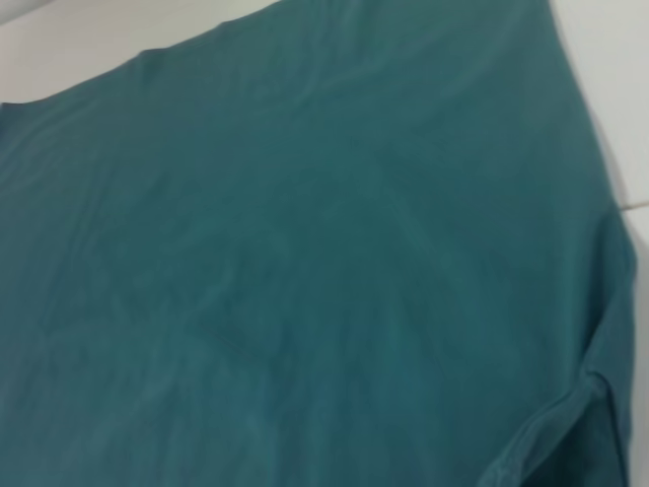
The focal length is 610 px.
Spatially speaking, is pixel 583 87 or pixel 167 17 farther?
pixel 167 17

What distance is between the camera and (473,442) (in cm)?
24.1

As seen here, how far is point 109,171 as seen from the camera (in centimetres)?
49.3

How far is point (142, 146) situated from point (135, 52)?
0.585 ft

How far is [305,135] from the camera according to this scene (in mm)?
417

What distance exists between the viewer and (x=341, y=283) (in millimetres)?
321

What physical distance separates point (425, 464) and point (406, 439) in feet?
0.04

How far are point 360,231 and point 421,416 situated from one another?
4.57 inches

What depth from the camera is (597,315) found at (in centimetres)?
25.4

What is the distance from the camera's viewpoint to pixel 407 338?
284mm

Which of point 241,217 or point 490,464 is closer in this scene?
point 490,464

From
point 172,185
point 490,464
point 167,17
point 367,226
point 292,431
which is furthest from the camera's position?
point 167,17

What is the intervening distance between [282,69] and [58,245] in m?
0.21

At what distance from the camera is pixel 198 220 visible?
40.5cm

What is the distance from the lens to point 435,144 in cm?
35.9

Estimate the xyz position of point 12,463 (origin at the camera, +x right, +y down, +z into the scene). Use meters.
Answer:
(-0.172, 0.118, 0.335)

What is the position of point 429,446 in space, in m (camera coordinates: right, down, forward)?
(0.040, 0.080, 0.247)

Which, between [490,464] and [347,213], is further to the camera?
[347,213]

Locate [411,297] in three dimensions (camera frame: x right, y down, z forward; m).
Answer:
(0.039, 0.025, 0.297)

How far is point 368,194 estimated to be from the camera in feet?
1.17

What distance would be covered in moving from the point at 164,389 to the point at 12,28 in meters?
0.73

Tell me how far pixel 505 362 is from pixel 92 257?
0.29 meters

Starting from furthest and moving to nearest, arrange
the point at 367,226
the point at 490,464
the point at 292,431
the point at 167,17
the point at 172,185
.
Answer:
the point at 167,17, the point at 172,185, the point at 367,226, the point at 292,431, the point at 490,464
